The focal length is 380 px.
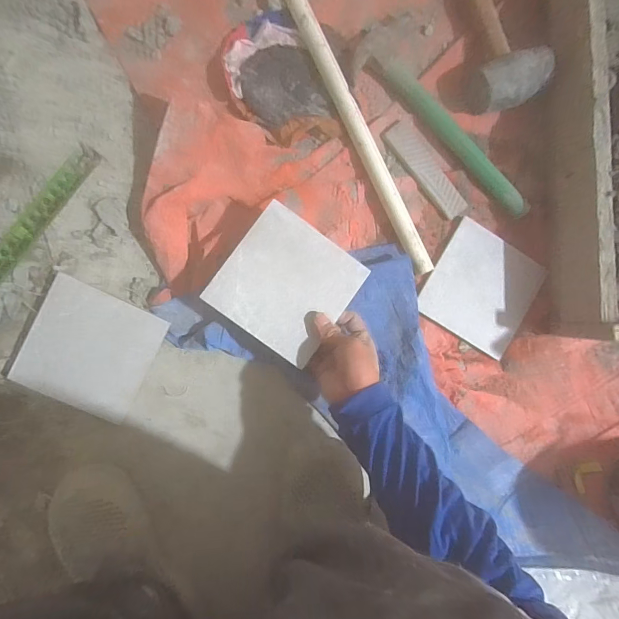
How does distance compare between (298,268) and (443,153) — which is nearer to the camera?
(298,268)

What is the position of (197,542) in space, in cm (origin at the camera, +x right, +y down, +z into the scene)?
(-14.6, 30.3, 49.6)

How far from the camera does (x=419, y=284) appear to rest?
526 millimetres

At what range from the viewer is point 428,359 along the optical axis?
1.668 feet

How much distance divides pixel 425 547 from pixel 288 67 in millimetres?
564

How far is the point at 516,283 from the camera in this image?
20.91 inches

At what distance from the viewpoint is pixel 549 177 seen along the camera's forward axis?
52.6 cm

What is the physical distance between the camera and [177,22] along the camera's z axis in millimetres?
492

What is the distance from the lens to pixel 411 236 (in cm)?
50.1

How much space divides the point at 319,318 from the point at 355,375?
0.080 metres

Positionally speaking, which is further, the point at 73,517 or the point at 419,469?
the point at 73,517

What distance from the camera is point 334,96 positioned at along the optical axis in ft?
1.621

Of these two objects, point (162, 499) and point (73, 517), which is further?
point (162, 499)

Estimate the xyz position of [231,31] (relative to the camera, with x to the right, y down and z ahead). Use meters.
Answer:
(-0.099, -0.352, 0.485)

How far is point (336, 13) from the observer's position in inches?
20.02

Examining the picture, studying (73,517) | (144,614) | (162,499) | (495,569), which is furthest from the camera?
(162,499)

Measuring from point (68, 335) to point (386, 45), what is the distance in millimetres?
553

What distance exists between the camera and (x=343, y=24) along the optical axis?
50.9cm

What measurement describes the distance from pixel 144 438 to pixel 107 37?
51.8cm

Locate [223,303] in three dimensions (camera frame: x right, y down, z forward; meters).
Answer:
(-0.101, -0.007, 0.446)

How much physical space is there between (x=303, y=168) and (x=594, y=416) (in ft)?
1.813

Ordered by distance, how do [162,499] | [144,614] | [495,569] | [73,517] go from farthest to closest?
[162,499] → [73,517] → [144,614] → [495,569]

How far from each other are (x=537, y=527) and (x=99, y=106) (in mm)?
830
